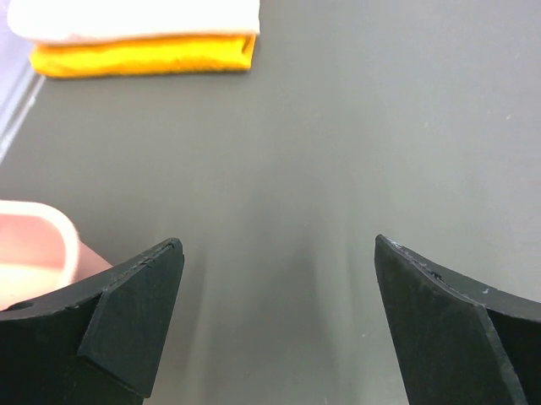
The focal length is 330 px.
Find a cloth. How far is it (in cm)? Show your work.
Location: (183, 54)
Edge pixels: (30, 61), (252, 51)
Size in the image = √((252 - 30)² + (61 - 51)²) = 222 px
True size ≈ 18.2 cm
Depth = focal length × true size / size in the image = 330 × 18.2 / 222 = 27.1 cm
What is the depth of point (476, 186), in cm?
22.8
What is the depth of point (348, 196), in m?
0.227
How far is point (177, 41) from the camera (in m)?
0.259
